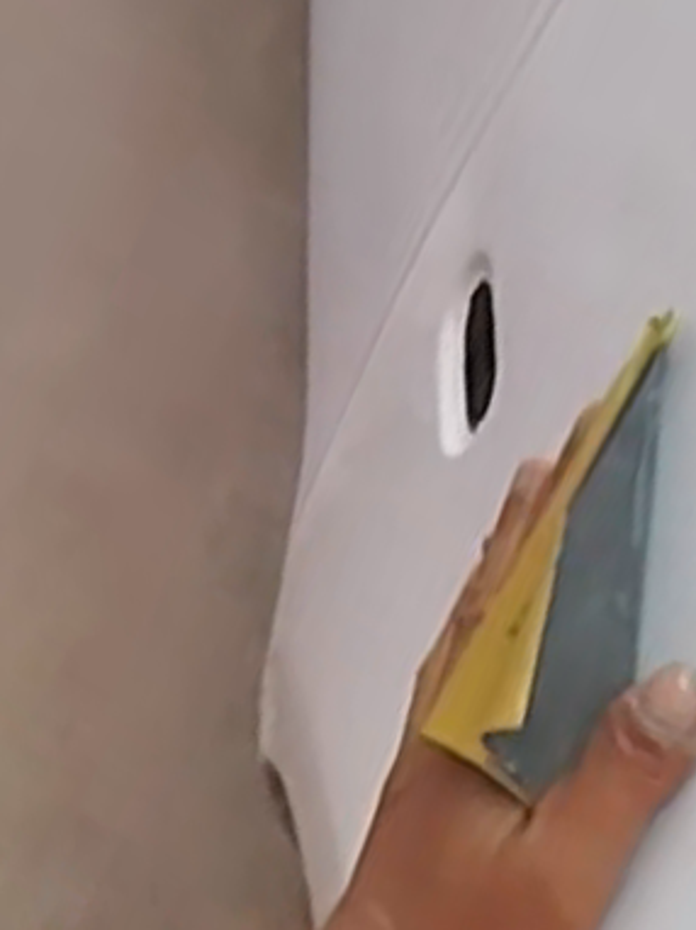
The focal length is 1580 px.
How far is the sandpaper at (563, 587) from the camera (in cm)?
43.0
